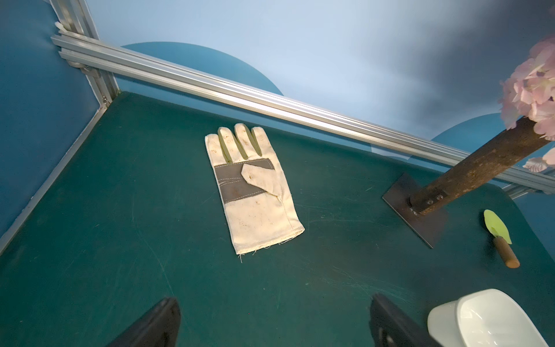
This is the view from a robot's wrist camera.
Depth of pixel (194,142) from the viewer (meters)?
approx. 0.378 m
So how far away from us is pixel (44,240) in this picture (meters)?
approx. 0.245 m
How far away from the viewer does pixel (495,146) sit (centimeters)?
approx. 30.9 cm
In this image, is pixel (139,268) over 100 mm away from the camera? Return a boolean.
true
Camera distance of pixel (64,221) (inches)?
approx. 10.3 in
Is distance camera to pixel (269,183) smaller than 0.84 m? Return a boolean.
true
